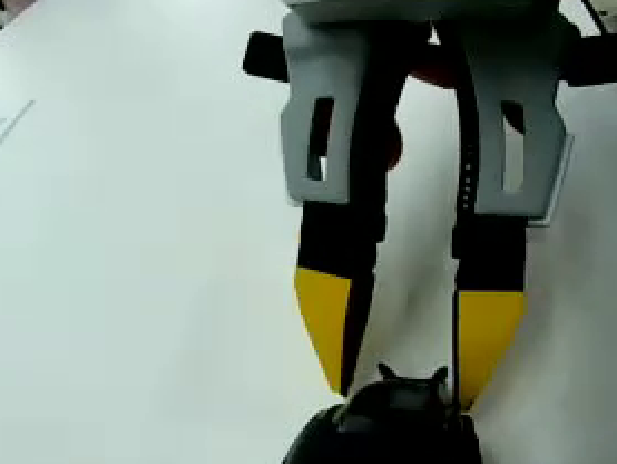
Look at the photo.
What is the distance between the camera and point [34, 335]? 24.0 cm
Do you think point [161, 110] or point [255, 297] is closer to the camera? point [255, 297]
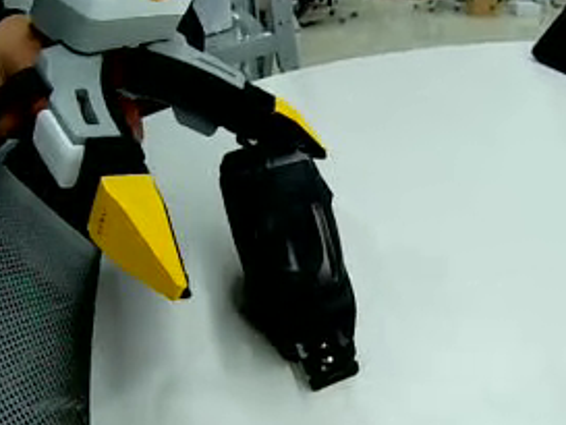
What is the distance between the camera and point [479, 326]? 19.6 cm
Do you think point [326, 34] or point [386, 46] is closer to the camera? point [386, 46]
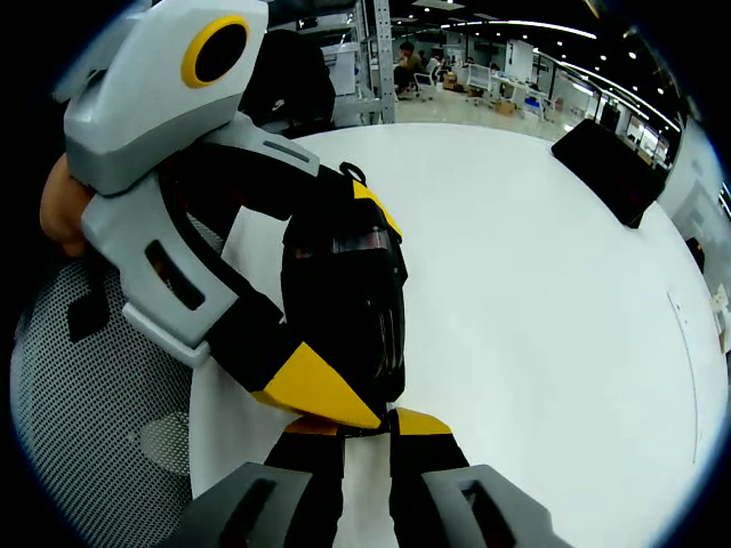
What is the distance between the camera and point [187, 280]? 6.0 cm
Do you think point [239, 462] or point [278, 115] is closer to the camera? point [239, 462]
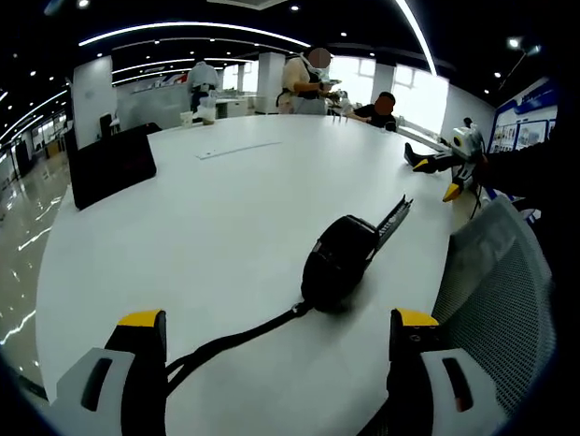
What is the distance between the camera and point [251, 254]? 24.6 cm
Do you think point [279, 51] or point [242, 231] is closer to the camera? point [242, 231]
